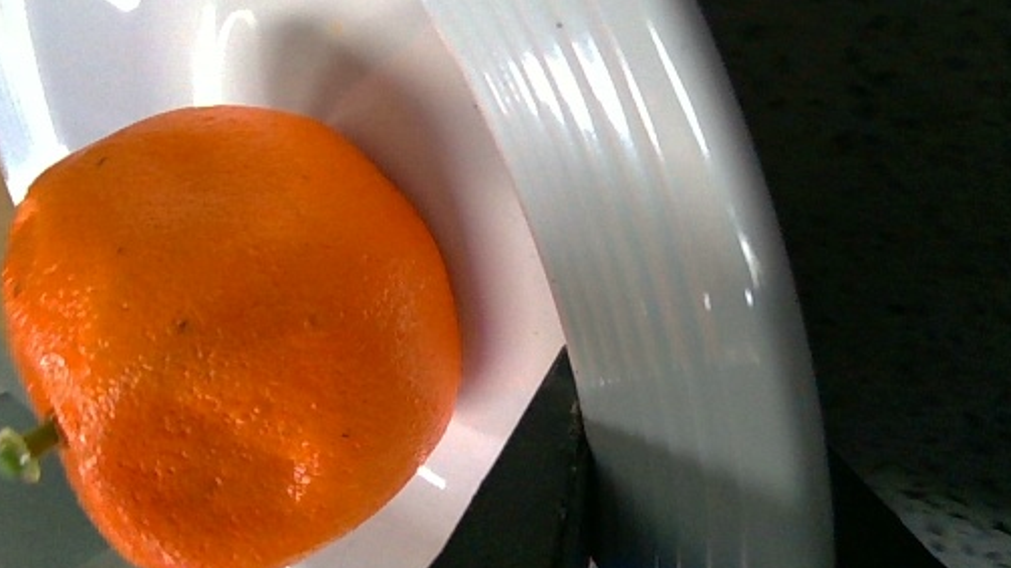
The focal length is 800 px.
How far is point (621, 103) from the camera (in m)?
0.061
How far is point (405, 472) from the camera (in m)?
0.126
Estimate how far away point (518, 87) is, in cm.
6.7
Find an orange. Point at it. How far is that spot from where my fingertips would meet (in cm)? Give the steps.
Where the fingertips would meet: at (632, 366), depth ≈ 10.0 cm
Orange: at (228, 339), depth ≈ 10.5 cm
Ahead = object depth - fingertip depth = 10.5 - 10.0 = 0.5 cm
Right of the fingertips ≈ -5.3 cm
Down from the fingertips ≈ -0.2 cm
Straight-line distance = √(ahead² + right² + down²) = √(0.5² + (-5.3)² + (-0.2)²) = 5.3 cm
